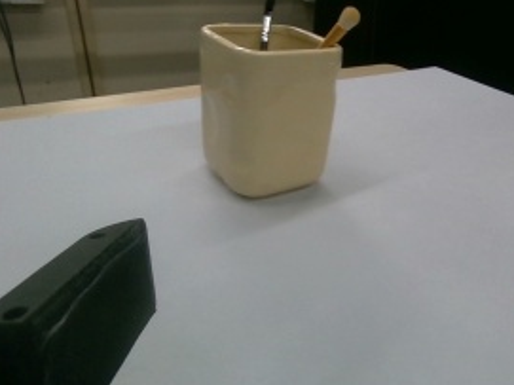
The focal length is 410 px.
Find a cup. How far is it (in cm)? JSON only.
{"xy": [268, 88], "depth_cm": 25.9}
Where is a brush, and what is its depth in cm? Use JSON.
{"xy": [348, 18], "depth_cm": 27.2}
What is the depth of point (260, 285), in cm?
23.9
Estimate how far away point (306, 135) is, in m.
0.298
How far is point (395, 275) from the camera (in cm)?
25.9
